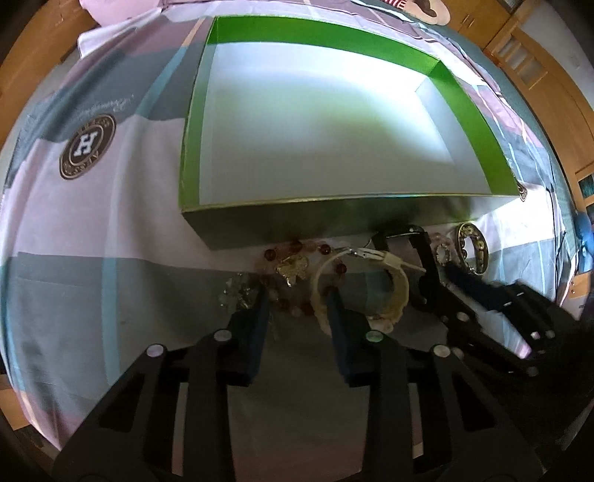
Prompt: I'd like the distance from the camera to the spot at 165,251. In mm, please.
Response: 139

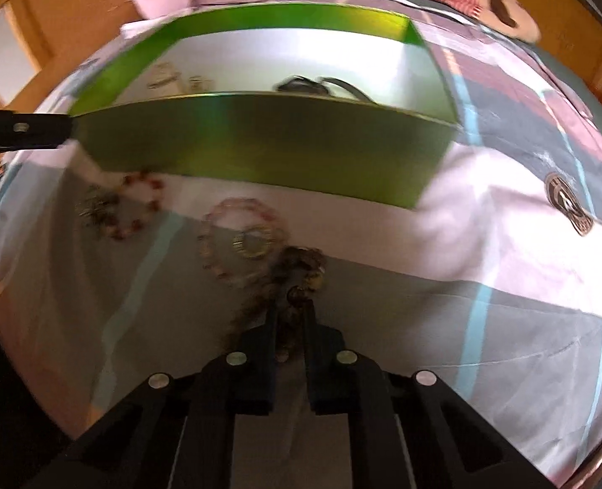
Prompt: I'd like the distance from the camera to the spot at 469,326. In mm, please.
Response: 123

